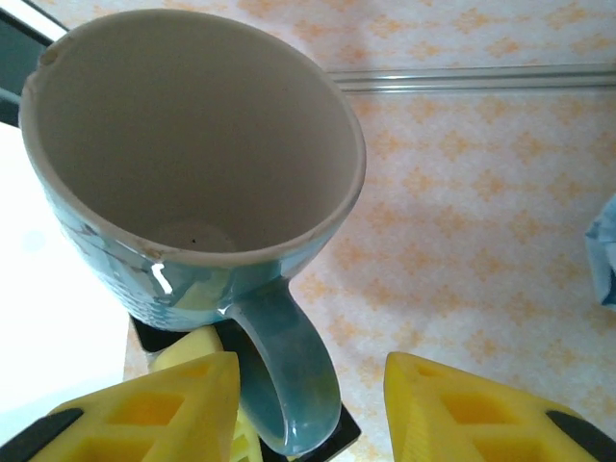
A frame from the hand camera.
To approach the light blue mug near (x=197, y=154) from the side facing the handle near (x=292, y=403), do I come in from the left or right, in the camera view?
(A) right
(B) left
A
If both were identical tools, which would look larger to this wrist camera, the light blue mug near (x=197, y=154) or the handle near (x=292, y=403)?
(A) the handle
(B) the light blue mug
A
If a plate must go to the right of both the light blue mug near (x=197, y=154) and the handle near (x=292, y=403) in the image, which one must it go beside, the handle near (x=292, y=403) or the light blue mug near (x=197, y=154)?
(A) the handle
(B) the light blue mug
A
